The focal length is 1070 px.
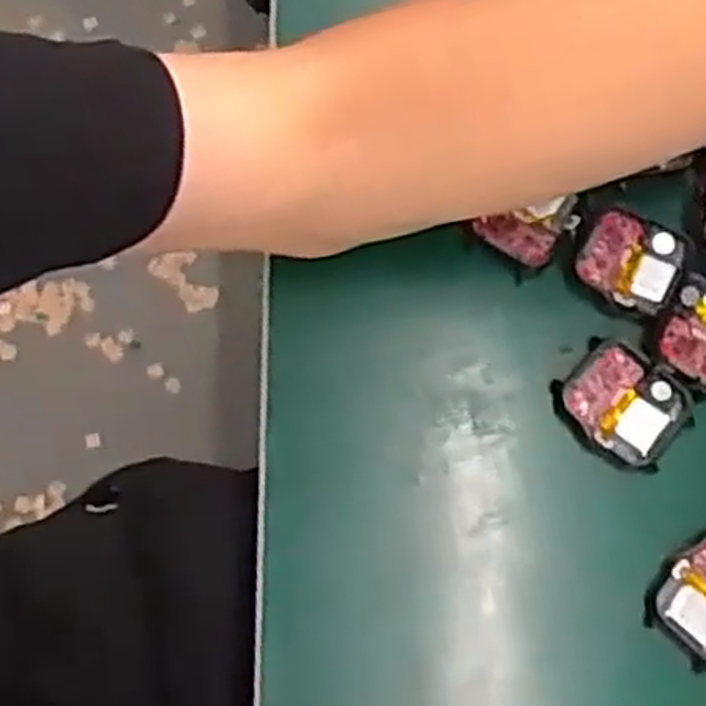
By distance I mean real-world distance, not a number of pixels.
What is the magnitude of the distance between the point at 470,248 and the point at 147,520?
26.2cm

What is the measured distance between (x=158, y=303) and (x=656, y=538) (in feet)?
2.837

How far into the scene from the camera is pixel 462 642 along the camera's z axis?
0.383 m

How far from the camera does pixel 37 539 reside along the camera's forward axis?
1.935 ft

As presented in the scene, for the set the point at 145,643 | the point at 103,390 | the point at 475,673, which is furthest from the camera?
the point at 103,390

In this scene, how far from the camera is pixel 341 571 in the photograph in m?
0.390

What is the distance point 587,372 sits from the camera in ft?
1.299

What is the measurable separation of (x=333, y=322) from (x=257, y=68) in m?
0.101

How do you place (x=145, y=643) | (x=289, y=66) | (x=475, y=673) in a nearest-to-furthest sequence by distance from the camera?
(x=289, y=66) < (x=475, y=673) < (x=145, y=643)

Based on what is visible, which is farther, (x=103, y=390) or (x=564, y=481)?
(x=103, y=390)

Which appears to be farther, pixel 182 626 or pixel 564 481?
pixel 182 626

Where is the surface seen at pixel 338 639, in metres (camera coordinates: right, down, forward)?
(-0.005, 0.102, 0.384)

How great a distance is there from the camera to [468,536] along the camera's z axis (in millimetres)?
391

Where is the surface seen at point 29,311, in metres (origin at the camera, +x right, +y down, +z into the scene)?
(-0.351, -0.046, 1.175)

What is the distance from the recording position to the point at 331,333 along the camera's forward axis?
1.317 ft

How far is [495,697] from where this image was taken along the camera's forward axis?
379 millimetres

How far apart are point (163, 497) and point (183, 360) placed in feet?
1.961

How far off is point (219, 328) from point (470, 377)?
798 mm

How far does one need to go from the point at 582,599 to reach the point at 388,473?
0.279 feet

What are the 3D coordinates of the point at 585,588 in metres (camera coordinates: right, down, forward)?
(0.086, 0.087, 0.391)

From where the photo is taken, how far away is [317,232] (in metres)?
0.373

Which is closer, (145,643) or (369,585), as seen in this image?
(369,585)

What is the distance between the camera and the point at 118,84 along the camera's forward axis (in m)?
0.313
